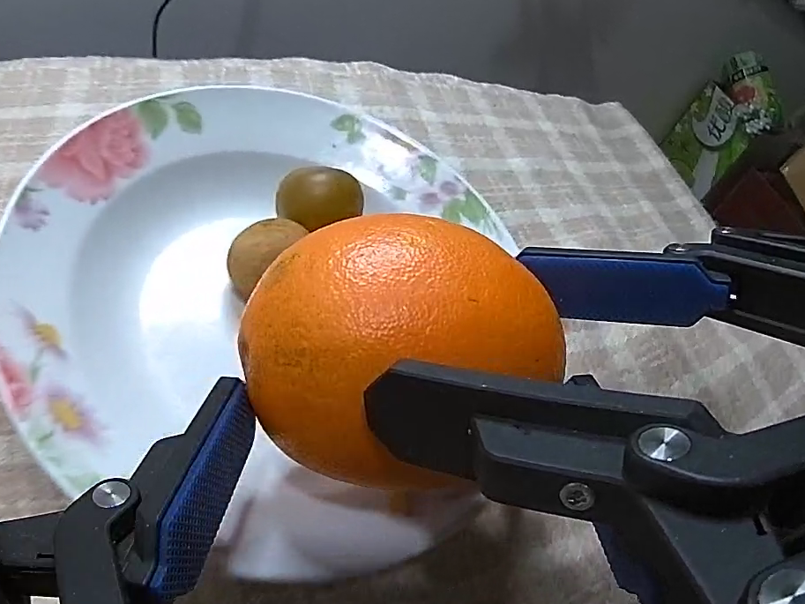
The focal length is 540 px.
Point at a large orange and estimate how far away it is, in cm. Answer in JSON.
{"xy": [361, 294], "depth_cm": 9.7}
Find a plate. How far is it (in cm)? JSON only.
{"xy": [110, 298], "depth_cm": 15.1}
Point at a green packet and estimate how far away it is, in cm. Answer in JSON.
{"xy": [708, 135], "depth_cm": 70.1}
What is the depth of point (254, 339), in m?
0.102
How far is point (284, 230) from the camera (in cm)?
17.0
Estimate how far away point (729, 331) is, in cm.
27.3
